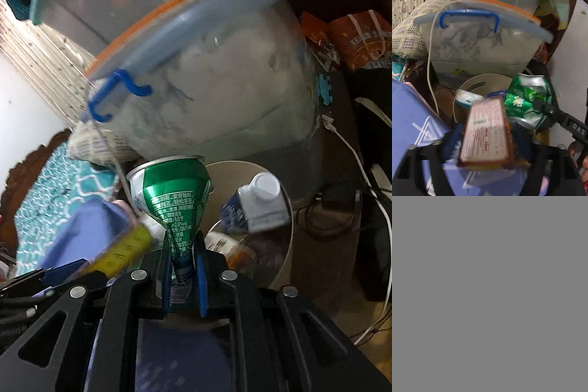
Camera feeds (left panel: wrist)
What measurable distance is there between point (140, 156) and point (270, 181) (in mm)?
466

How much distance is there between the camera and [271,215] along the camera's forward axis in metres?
0.17

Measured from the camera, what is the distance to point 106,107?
285 millimetres

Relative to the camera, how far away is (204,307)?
67mm

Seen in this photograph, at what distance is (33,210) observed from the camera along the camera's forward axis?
136.6cm

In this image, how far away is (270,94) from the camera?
200 millimetres

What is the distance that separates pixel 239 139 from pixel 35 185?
7.373ft

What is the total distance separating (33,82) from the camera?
56.35 inches

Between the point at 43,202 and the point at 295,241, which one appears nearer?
the point at 295,241

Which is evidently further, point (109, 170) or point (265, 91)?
point (109, 170)

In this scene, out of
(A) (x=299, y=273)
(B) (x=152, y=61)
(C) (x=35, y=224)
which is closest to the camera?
(B) (x=152, y=61)

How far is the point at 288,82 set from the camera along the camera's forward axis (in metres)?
0.18

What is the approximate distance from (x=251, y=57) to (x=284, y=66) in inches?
1.59

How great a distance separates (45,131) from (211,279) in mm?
2599

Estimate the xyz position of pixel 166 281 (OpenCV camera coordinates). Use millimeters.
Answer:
(-12, 38, 80)

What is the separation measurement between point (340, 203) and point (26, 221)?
225.2 cm

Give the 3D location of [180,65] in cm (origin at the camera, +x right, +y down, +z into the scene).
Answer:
(-1.5, -14.8, 18.9)

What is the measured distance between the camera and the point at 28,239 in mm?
960

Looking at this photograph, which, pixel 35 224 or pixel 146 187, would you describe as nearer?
pixel 146 187

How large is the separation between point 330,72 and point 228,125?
0.67 meters

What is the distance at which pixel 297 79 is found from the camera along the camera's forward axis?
7.69 inches

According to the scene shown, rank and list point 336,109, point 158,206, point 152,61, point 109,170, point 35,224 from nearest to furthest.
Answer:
1. point 158,206
2. point 152,61
3. point 336,109
4. point 109,170
5. point 35,224

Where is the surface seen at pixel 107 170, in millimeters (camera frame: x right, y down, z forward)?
(-312, -89, 648)
